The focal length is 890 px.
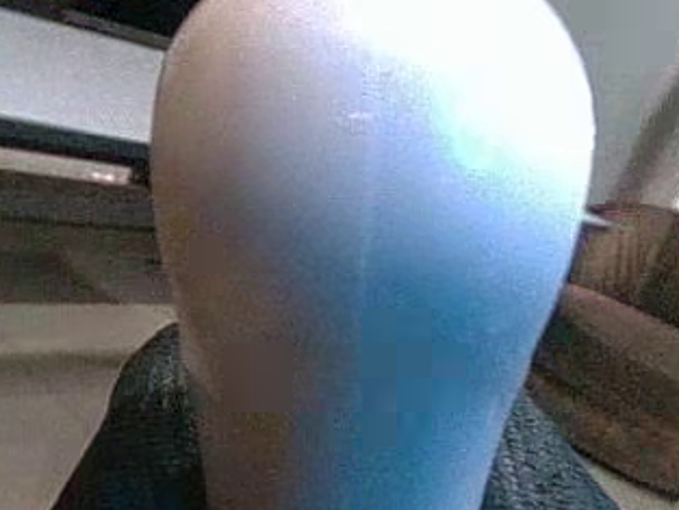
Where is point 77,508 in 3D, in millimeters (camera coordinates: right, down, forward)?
(-20, 19, 64)

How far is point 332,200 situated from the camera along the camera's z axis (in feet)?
0.189

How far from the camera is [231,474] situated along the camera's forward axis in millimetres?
59

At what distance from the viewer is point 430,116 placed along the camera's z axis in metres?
0.058

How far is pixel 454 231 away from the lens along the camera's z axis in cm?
5.8

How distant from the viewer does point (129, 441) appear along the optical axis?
68mm

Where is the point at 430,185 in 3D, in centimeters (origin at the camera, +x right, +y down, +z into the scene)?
(0.6, -0.4, 5.8)

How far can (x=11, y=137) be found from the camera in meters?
0.644

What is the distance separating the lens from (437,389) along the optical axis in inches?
2.25

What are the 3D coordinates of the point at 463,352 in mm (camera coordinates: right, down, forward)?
(8, 6, 58)

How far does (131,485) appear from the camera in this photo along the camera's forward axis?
63 millimetres

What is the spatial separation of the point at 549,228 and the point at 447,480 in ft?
0.059

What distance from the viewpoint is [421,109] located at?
58 millimetres

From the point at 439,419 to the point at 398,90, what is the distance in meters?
0.021

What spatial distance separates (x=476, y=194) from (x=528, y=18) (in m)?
0.014

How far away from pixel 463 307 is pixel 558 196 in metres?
0.010
